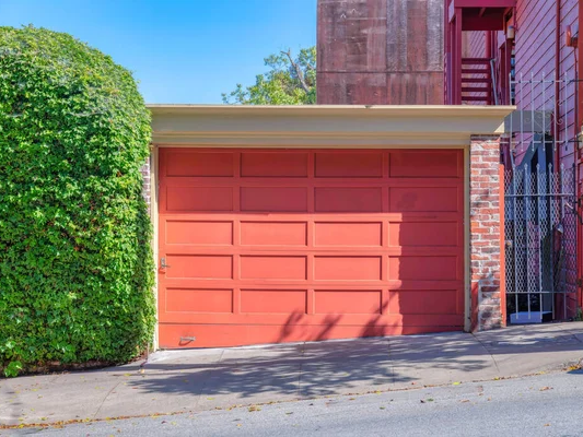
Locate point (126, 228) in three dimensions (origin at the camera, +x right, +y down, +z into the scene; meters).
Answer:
(-1.91, 0.12, 8.60)

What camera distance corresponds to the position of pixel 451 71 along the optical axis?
670 inches

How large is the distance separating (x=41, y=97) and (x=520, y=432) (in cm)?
600

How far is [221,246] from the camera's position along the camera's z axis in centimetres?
986

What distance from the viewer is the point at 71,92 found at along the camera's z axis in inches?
328

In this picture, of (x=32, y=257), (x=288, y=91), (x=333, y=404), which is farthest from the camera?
(x=288, y=91)

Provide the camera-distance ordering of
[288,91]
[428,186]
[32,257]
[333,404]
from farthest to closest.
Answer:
[288,91] → [428,186] → [32,257] → [333,404]

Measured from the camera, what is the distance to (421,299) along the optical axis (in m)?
9.84

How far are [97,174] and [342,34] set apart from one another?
7330 millimetres

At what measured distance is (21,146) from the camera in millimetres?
8210

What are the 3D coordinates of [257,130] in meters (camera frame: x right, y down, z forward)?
(-0.44, -1.13, 9.57)

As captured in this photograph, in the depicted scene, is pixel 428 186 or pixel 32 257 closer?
pixel 32 257

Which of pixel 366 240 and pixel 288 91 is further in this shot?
pixel 288 91

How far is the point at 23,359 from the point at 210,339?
239 centimetres

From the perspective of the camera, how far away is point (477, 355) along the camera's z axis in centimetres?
843

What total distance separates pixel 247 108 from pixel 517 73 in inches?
361

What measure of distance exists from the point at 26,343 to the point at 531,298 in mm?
6759

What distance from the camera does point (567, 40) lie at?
1209 centimetres

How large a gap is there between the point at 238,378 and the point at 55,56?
417 cm

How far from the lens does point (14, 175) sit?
27.2 ft

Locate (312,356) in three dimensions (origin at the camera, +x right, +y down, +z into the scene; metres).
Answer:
(0.25, 1.65, 8.86)

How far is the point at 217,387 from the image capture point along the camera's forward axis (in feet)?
25.4

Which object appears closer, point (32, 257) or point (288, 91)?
point (32, 257)
